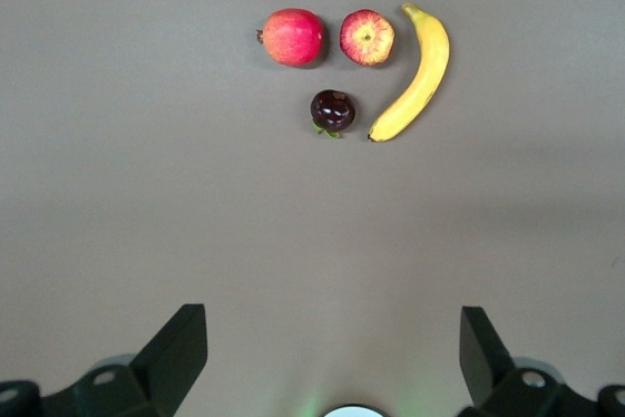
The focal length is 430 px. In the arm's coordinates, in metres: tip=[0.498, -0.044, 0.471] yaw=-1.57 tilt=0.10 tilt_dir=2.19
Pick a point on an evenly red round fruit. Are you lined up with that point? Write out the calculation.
Evenly red round fruit: pixel (291, 35)
Where the gripper would land: (381, 159)
Gap right in the image ~ -0.108 m
Gap up in the image ~ 0.169 m
Image right, in the arm's axes = (cos(yaw), sin(yaw)) = (cos(-1.57), sin(-1.57)) = (0.001, -1.000)
Image up, in the arm's axes = (-sin(yaw), cos(yaw)) = (1.000, 0.001)
Move = gap right * image right + gap up * image up = -0.108 * (0.001, -1.000) + 0.169 * (1.000, 0.001) = (0.169, 0.108) m
New position = tip + move = (0.498, -0.044) + (0.169, 0.108) = (0.667, 0.064) m
Distance to move = sqrt(0.169**2 + 0.108**2) = 0.201 m
Lined up (within 0.02 m)? 0.201 >= 0.02, so no
